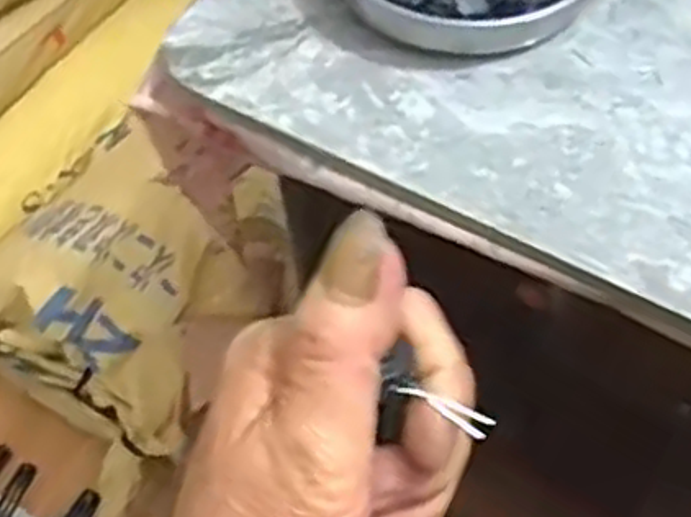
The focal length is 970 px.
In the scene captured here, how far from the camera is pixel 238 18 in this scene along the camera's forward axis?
0.463 meters

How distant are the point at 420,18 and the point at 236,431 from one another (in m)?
0.261

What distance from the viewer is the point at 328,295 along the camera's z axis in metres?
0.228

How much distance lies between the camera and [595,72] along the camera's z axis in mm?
436

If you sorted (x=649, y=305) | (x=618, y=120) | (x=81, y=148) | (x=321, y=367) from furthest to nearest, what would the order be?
(x=81, y=148) → (x=618, y=120) → (x=649, y=305) → (x=321, y=367)

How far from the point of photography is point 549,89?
1.425 ft

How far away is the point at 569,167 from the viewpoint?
1.345 ft

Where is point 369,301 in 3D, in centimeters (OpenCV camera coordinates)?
(0.6, 1.0, 22.9)

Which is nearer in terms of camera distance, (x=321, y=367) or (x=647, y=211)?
(x=321, y=367)

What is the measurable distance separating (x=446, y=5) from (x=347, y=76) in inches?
2.19

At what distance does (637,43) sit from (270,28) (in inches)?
6.75

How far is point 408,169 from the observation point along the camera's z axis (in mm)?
414

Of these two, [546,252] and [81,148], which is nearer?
[546,252]

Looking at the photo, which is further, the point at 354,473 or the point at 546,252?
the point at 546,252

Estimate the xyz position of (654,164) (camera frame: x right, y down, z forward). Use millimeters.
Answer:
(132, -40, 406)

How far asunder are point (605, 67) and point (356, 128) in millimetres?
118

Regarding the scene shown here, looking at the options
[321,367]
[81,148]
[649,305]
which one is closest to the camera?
[321,367]

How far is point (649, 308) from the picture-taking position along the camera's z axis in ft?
1.255

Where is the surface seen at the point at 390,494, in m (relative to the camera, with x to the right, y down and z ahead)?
(0.012, 0.061, 0.253)

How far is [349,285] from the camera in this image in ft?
0.745

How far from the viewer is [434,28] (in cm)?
44.0

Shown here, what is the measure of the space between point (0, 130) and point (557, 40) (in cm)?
96.8

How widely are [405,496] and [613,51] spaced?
0.869ft
